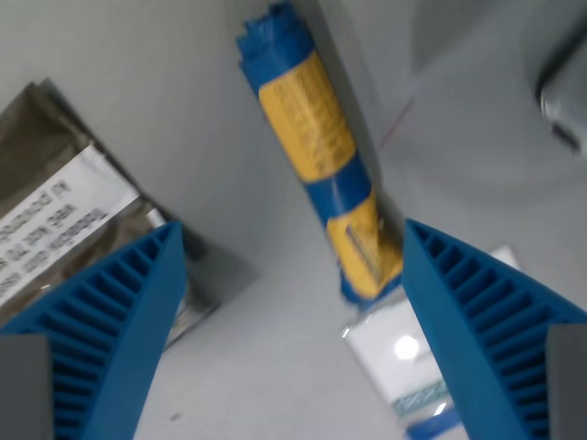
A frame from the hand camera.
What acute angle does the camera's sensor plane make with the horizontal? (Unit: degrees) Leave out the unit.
21
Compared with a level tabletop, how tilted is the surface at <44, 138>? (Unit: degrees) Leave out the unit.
5
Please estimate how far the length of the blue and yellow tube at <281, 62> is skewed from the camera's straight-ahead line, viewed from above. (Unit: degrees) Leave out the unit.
24
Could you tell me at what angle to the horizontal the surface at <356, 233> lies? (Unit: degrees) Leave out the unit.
4
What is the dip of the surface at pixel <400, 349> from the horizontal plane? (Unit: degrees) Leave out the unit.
1
